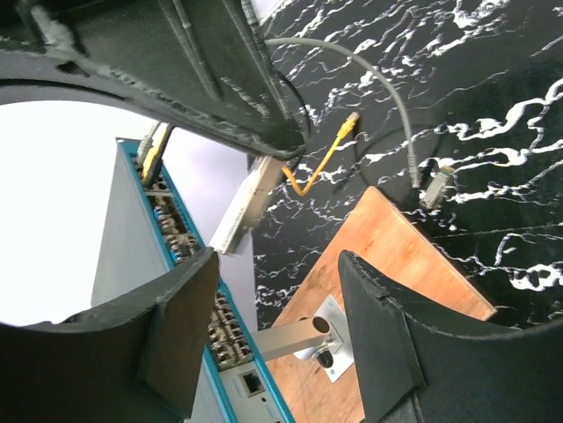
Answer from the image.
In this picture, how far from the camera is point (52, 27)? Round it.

Measured from the camera, point (52, 27) is 10 centimetres away.

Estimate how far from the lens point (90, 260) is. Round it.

The depth of point (90, 260) is 56 centimetres.

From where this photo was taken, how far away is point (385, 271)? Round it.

Point (385, 271) lies at roughly 47 centimetres from the camera.

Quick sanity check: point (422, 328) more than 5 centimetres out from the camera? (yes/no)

yes

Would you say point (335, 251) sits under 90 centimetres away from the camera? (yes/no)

yes

